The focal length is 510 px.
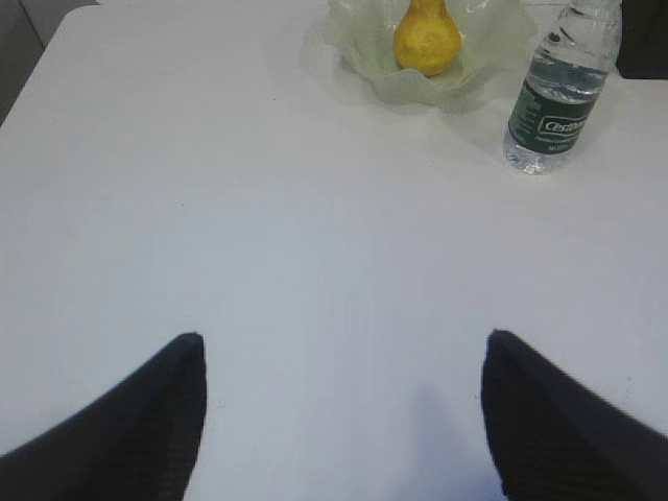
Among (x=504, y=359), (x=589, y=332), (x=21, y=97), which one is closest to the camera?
(x=504, y=359)

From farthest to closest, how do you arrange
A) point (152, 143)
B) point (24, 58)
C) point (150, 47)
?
1. point (24, 58)
2. point (150, 47)
3. point (152, 143)

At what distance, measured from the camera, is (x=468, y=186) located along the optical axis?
1.440 feet

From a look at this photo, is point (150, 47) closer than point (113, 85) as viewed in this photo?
No

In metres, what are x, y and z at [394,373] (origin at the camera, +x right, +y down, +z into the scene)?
(0.039, 0.092, 0.339)

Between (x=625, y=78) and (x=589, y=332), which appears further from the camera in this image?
(x=625, y=78)

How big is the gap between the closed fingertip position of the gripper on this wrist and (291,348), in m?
0.235

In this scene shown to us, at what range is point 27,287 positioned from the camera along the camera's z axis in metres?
0.377

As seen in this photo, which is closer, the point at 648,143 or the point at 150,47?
the point at 648,143

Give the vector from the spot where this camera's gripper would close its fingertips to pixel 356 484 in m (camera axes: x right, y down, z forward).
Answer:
(0.011, 0.113, 0.178)

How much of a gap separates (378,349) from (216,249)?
14.6 cm

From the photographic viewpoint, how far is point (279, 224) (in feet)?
1.355

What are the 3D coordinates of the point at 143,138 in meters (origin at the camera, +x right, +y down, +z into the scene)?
(-0.175, -0.087, 0.474)

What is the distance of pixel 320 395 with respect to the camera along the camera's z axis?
330mm

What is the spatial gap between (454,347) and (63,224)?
1.036ft

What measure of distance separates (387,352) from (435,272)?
75mm

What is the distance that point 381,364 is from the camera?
34.2 centimetres

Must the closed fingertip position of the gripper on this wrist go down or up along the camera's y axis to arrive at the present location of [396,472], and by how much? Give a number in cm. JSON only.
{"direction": "down", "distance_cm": 10.8}

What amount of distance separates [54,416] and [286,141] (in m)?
0.281

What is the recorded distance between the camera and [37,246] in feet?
1.309

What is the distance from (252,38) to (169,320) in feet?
1.147

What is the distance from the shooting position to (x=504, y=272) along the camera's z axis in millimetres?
387

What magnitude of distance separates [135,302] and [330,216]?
0.161 metres

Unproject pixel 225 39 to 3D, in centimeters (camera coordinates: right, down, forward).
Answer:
(-11.9, -21.5, 57.0)

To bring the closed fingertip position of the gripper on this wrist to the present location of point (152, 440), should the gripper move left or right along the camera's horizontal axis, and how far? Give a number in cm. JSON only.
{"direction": "left", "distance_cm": 3.4}

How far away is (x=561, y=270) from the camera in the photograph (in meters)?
0.388

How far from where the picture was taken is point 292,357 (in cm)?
34.5
